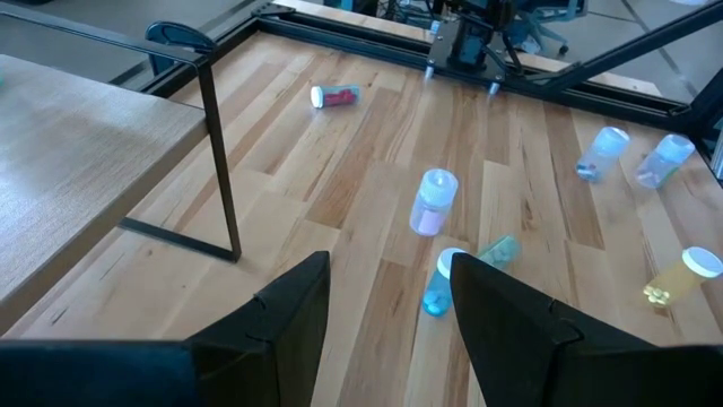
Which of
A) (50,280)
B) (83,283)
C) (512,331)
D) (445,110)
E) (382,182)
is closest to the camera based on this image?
(512,331)

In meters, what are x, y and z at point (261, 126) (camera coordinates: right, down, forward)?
(-0.127, -0.100, 0.453)

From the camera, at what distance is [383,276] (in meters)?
0.33

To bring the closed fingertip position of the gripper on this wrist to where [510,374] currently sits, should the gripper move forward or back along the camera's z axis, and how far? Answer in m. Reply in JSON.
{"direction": "back", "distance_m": 0.036}

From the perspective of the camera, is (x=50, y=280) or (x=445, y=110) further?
(x=445, y=110)

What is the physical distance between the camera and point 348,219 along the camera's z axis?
36.6cm

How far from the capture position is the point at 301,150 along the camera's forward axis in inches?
16.91

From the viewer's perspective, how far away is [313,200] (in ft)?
1.24

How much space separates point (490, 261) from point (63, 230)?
30.6cm

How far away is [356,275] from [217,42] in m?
0.44

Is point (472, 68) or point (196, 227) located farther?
point (472, 68)

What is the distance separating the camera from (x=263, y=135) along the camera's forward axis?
17.35 inches

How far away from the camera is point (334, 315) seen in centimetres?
29.7

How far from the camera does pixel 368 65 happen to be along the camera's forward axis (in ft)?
1.96

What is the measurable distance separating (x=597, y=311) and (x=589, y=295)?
0.02 meters

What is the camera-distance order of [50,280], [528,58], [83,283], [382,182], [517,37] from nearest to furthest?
[50,280] → [83,283] → [382,182] → [517,37] → [528,58]

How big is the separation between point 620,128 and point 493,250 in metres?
0.39

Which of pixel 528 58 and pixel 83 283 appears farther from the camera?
pixel 528 58

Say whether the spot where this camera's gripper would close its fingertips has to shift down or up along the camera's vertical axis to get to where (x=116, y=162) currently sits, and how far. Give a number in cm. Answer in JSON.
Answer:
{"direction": "up", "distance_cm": 4.1}

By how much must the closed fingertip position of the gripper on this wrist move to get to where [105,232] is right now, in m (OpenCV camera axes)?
(-0.123, -0.008, 0.049)

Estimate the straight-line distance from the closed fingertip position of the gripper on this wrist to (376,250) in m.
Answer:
0.24

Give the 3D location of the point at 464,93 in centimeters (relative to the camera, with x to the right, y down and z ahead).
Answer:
(15.9, -17.8, 57.4)

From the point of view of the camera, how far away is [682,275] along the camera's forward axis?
30.8 cm

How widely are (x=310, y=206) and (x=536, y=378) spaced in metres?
0.32

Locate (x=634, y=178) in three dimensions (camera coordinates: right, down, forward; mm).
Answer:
(352, -37, 472)

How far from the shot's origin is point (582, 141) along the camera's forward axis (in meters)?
0.52

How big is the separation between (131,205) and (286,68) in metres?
0.44
